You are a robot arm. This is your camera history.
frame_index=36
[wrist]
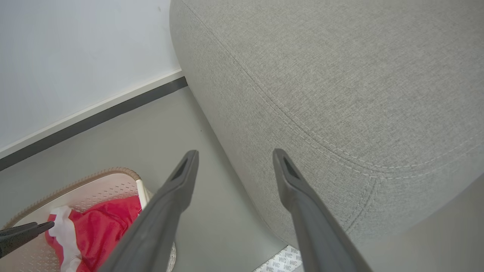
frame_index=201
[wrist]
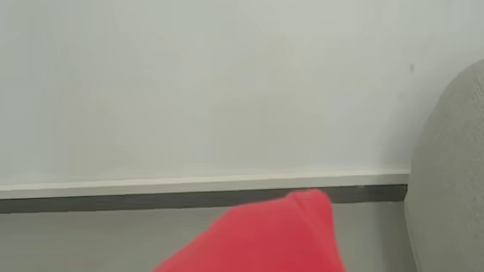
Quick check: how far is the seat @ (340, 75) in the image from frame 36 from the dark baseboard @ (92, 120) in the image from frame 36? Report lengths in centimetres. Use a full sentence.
The distance of the seat @ (340, 75) in the image from frame 36 from the dark baseboard @ (92, 120) in the image from frame 36 is about 73.5cm.
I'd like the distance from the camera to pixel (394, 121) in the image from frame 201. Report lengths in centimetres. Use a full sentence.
The scene depth at pixel (394, 121) in the image from frame 201 is 66.9cm.
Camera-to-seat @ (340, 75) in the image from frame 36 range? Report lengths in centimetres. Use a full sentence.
The seat @ (340, 75) in the image from frame 36 is at a depth of 15.8cm.
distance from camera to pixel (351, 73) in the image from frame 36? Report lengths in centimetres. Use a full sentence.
The distance from the camera to pixel (351, 73) in the image from frame 36 is 15.5cm.
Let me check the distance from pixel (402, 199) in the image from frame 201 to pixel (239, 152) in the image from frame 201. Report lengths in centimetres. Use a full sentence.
Between pixel (402, 199) in the image from frame 201 and pixel (239, 152) in the image from frame 201, the distance is 29.4cm.
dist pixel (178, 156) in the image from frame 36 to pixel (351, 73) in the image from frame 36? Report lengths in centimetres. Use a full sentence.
In the real scene, pixel (178, 156) in the image from frame 36 and pixel (351, 73) in the image from frame 36 are separated by 47.5cm, point to point.
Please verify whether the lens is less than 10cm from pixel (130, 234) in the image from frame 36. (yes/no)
yes
